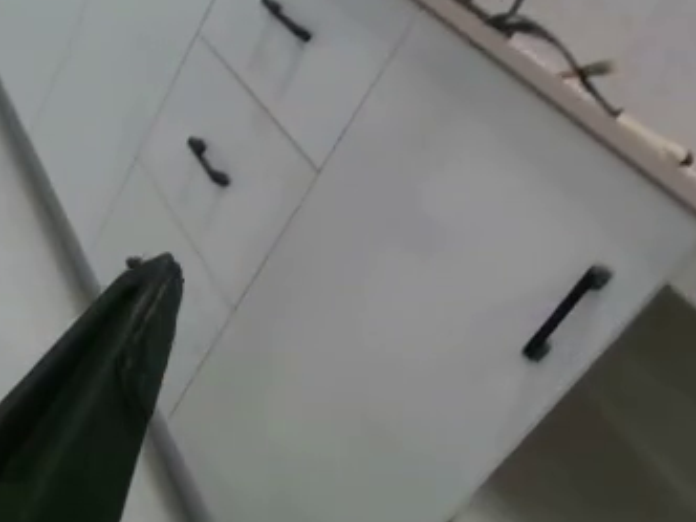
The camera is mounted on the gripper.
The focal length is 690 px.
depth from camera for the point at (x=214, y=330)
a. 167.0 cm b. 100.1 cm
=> b
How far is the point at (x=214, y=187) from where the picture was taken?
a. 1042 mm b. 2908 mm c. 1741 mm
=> a
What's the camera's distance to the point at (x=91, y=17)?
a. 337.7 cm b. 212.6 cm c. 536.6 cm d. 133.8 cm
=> d
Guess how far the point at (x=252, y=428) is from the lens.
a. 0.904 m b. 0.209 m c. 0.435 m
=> a
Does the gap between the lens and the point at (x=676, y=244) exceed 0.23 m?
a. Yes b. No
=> a
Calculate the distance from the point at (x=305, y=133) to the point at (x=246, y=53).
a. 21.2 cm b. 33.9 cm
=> a
